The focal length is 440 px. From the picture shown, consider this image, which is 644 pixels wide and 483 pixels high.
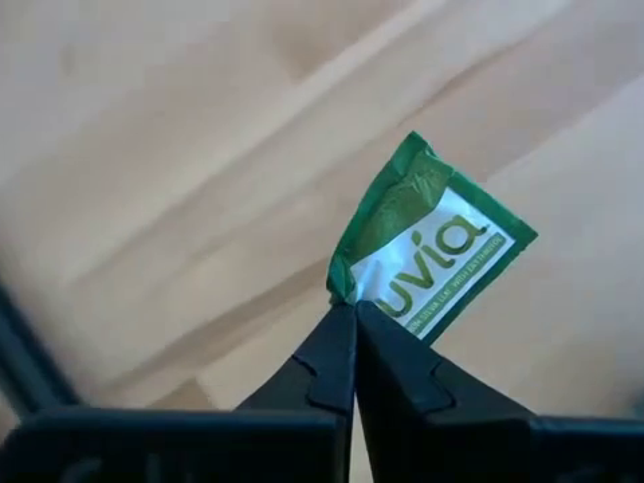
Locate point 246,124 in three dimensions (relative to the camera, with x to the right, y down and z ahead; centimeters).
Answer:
(-4.0, -6.2, 22.8)

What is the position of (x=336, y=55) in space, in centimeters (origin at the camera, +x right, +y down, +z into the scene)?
(0.7, -9.8, 23.0)

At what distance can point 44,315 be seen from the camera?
22.3cm

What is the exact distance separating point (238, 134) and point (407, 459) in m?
0.195

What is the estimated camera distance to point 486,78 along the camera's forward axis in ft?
0.766

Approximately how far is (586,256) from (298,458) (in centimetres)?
24.5

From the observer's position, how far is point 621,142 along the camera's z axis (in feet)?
0.775

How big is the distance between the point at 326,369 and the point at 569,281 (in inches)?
8.30

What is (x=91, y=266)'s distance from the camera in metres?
0.225

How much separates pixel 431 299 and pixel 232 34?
18.7cm

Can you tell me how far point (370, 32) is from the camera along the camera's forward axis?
0.231m

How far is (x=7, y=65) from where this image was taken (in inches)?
8.76

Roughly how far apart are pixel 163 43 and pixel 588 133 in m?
0.230

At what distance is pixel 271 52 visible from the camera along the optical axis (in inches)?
9.00

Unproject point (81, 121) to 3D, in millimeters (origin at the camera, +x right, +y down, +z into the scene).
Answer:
(-129, -64, 224)

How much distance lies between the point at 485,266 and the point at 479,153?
142 mm

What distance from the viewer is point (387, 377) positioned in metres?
0.071

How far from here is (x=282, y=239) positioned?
0.751ft
